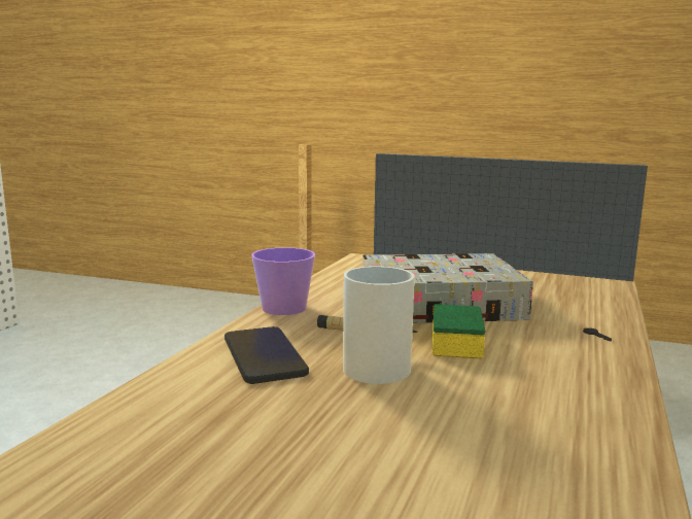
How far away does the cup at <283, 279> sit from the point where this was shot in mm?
853 mm

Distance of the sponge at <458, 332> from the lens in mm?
721 mm

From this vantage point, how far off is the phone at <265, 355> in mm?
711 mm

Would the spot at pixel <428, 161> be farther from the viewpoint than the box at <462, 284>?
yes

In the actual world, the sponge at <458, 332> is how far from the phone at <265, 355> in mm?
225 mm

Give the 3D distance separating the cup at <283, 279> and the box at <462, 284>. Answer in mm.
244 mm

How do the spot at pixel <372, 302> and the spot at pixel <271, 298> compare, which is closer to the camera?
the spot at pixel <372, 302>

